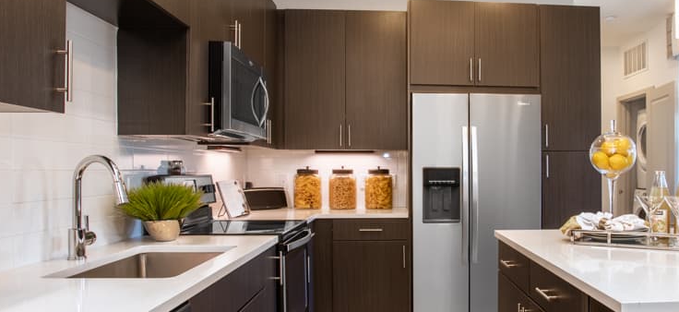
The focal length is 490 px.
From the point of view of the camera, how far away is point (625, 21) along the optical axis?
4.61 meters

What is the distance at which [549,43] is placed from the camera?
3.38 metres

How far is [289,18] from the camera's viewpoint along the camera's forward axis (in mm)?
3617

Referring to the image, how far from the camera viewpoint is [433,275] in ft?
10.6

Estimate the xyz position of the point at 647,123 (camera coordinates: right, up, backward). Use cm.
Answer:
(324, 35, -484)

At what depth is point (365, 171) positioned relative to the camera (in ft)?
12.7

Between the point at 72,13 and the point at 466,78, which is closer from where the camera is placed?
the point at 72,13

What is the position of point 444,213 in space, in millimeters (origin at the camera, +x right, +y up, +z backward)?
(725, -398, -3270)

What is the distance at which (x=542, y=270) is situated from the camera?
157 centimetres

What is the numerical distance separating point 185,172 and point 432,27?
6.23 ft

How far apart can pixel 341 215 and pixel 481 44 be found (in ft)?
5.06

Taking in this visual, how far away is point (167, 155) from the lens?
8.37 feet

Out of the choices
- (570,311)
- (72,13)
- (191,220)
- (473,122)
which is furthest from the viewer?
(473,122)

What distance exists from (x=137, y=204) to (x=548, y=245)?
1.62 meters

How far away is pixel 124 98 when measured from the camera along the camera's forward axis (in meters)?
2.14

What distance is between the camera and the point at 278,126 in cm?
355

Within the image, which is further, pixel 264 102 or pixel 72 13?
pixel 264 102

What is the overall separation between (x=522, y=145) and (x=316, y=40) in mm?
1645

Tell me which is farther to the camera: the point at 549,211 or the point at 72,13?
the point at 549,211

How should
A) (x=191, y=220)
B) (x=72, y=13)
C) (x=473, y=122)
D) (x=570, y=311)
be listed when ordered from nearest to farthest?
(x=570, y=311), (x=72, y=13), (x=191, y=220), (x=473, y=122)

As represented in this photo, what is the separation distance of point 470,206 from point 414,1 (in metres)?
1.47

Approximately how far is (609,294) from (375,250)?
7.64 feet

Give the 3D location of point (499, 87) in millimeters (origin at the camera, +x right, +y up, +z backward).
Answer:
(1136, 484, -3368)
